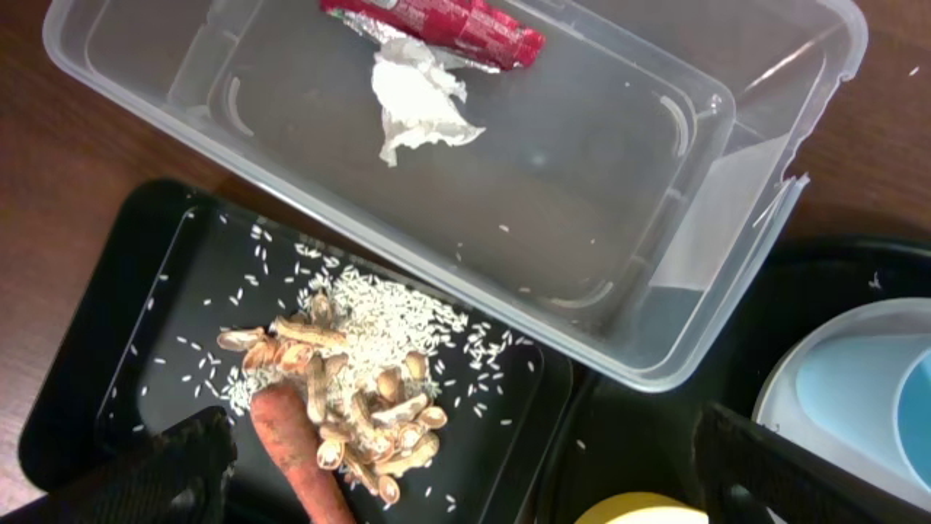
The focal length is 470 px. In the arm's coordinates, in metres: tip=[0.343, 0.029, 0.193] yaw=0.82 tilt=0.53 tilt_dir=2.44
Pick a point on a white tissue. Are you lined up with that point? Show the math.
White tissue: pixel (415, 102)
Where the gripper would land: (473, 341)
Error right in the image ≈ -0.033 m
Error up in the image ≈ 0.135 m
Image right, in the arm's axes = (cos(yaw), sin(yaw)) = (cos(0.82), sin(0.82)) = (0.682, 0.731)
Image up, in the arm's axes = (-sin(yaw), cos(yaw)) = (-0.731, 0.682)
Move = error right × image right + error up × image up = -0.033 × (0.682, 0.731) + 0.135 × (-0.731, 0.682) = (-0.121, 0.068) m
Goal = tip + move = (0.343, 0.029) + (-0.121, 0.068) = (0.222, 0.097) m
Length of the move = √((-0.121)² + 0.068²) = 0.139 m
Lined up (within 0.02 m)? 0.139 ≥ 0.02, so no
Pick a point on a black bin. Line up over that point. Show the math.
Black bin: pixel (147, 335)
Where the gripper would land: (473, 341)
Error right in the image ≈ -0.210 m
Error up in the image ≈ 0.001 m
Image right, in the arm's axes = (cos(yaw), sin(yaw)) = (cos(0.82), sin(0.82)) = (0.682, 0.731)
Image up, in the arm's axes = (-sin(yaw), cos(yaw)) = (-0.731, 0.682)
Move = error right × image right + error up × image up = -0.210 × (0.682, 0.731) + 0.001 × (-0.731, 0.682) = (-0.144, -0.153) m
Goal = tip + move = (0.343, 0.029) + (-0.144, -0.153) = (0.199, -0.124) m
Length of the move = √((-0.144)² + (-0.153)²) = 0.210 m
Lined up already (within 0.02 m)? 0.210 ≥ 0.02, so no
